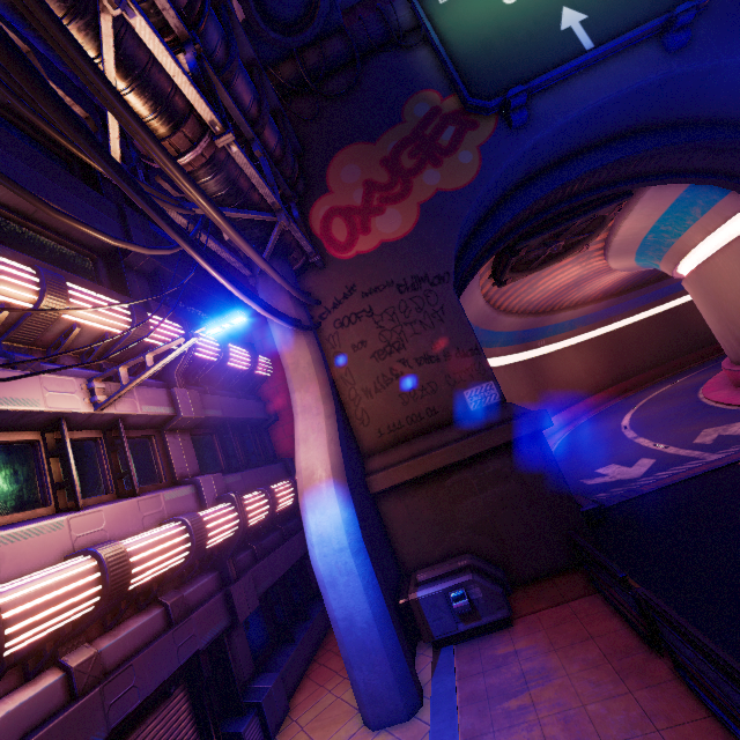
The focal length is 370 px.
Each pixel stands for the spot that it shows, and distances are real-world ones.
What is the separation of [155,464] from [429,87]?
1436cm

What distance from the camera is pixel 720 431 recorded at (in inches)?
642

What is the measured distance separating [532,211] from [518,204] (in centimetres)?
180

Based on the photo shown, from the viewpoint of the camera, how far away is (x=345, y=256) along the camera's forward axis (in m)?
12.3

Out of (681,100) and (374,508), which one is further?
(681,100)

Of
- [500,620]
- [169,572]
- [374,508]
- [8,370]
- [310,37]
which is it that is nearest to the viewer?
[8,370]

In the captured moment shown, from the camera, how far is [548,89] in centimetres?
1187

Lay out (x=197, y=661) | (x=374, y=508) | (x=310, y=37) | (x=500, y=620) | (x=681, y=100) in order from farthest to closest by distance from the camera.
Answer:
(x=681, y=100), (x=310, y=37), (x=374, y=508), (x=500, y=620), (x=197, y=661)

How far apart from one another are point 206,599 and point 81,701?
304 centimetres

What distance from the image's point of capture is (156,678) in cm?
585

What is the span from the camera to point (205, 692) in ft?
23.1

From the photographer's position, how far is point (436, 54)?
40.4 feet

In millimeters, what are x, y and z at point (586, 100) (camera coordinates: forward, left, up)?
(11586, -6789, 8454)

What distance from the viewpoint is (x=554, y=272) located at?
2786 cm

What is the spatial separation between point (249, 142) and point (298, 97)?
554 centimetres

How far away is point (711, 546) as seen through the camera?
27.7 feet

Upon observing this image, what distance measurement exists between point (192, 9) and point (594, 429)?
32585mm

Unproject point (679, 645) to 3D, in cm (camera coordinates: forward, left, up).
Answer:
(589, -492, -439)

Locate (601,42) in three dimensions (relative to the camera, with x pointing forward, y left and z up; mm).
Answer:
(11102, -6956, 9835)

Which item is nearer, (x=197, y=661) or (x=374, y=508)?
(x=197, y=661)

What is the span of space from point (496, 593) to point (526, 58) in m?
15.1

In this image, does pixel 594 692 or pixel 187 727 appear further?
pixel 187 727

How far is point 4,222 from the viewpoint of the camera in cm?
736
